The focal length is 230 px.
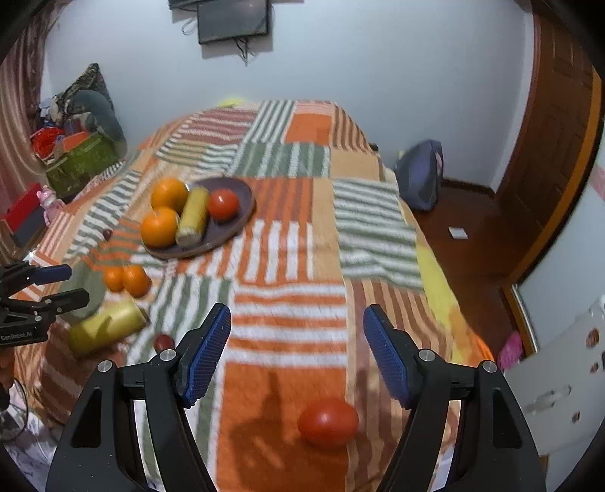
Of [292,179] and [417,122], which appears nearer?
[292,179]

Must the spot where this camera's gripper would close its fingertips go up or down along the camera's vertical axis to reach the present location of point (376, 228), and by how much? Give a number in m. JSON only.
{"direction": "up", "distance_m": 0.068}

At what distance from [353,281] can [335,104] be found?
2.202ft

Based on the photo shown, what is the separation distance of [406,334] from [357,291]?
156mm

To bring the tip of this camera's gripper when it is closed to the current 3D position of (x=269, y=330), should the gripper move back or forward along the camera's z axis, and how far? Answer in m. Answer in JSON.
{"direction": "forward", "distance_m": 0.081}

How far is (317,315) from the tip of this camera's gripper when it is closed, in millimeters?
100

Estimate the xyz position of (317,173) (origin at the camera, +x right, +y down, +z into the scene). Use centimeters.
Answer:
(4.6, -16.6, 48.1)

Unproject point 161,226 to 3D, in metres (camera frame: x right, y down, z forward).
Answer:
(-0.184, -0.034, 0.281)

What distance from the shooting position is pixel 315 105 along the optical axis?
643 mm

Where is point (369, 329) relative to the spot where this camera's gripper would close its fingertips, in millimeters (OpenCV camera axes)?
(33, 0, -28)

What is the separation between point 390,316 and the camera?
0.727ft

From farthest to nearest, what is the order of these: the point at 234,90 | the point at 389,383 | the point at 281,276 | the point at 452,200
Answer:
1. the point at 452,200
2. the point at 234,90
3. the point at 281,276
4. the point at 389,383

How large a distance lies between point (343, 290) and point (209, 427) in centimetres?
18.8

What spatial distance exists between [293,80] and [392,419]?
1.46m

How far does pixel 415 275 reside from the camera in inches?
11.58

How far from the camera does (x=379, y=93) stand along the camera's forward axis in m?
1.10

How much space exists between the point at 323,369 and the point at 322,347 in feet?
0.07

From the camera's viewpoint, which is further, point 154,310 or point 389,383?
point 154,310

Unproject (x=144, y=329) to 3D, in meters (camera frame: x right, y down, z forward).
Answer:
(-0.164, 0.085, 0.204)

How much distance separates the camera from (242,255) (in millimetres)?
287

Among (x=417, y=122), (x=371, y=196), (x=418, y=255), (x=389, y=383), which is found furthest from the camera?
(x=417, y=122)

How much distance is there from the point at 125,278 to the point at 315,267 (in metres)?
0.23

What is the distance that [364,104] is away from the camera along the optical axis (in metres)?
1.17

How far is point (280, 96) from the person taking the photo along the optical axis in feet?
3.79

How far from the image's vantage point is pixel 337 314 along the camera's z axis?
0.733 ft

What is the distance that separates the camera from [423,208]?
1.26 m

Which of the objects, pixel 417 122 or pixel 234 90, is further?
pixel 417 122
